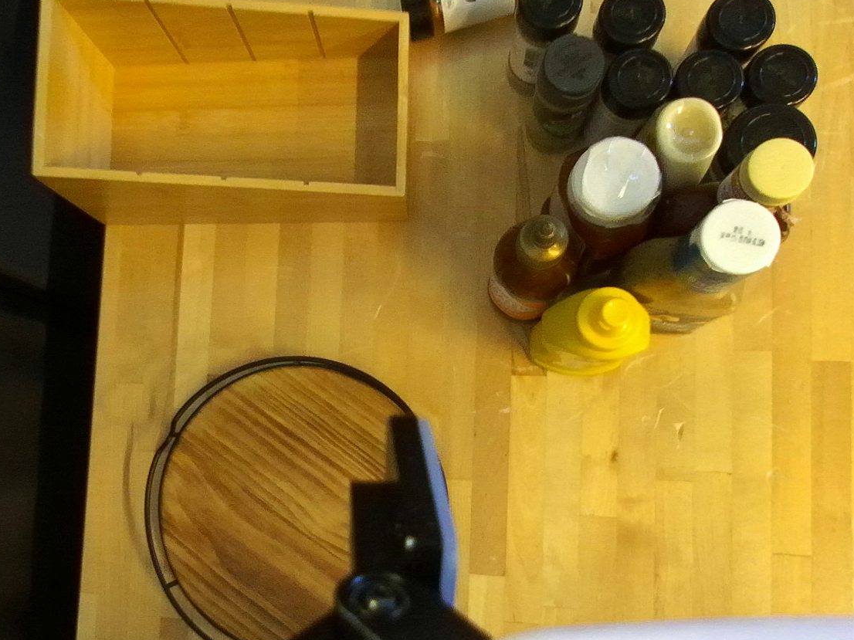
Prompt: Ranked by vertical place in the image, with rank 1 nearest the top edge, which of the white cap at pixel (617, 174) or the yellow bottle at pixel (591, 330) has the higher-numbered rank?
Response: the yellow bottle

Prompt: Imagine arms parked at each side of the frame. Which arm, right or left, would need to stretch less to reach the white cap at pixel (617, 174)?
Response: right

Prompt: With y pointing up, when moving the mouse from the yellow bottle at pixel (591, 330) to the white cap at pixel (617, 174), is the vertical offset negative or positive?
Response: positive

